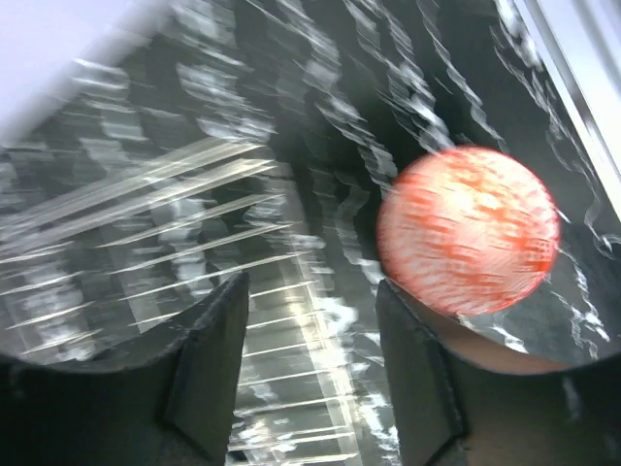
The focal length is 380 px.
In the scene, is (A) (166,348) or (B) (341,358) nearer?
(A) (166,348)

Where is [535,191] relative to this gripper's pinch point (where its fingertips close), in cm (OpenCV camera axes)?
(16.0, -5.2, 12.0)

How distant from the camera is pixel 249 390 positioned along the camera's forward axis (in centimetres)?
43.5

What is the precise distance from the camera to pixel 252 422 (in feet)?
1.445

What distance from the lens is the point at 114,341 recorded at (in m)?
0.473

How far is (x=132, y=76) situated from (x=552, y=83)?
0.414 meters

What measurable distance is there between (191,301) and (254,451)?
19.4 centimetres

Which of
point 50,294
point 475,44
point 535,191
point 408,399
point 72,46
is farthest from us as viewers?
point 50,294

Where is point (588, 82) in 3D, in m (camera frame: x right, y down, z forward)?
(0.227, -0.128, 0.311)

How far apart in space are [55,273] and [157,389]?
1.688 ft

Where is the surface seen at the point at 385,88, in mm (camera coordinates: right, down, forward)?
(66, -137, 350)

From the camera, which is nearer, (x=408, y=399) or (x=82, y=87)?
(x=408, y=399)

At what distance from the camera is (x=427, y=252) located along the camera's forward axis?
28.5cm

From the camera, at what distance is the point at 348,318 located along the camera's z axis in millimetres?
392

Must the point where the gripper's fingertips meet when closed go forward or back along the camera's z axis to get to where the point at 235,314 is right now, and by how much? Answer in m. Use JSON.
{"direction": "back", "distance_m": 0.022}

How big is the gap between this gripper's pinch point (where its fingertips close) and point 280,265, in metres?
0.255

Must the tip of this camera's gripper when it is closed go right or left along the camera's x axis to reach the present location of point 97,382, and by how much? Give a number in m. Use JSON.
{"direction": "left", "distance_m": 0.026}

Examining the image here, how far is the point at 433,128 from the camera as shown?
1.133 ft

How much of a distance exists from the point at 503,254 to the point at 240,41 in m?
0.314

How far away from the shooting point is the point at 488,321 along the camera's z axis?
1.177 ft

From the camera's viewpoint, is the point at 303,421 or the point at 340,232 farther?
the point at 303,421

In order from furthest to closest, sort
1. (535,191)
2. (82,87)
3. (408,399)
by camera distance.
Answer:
(82,87) > (535,191) > (408,399)

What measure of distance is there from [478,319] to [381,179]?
0.163 m

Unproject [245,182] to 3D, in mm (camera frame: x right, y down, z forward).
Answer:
(-73, -58, 398)

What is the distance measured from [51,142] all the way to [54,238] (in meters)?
0.118

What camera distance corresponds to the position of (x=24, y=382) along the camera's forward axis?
41mm

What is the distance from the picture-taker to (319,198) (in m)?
0.381
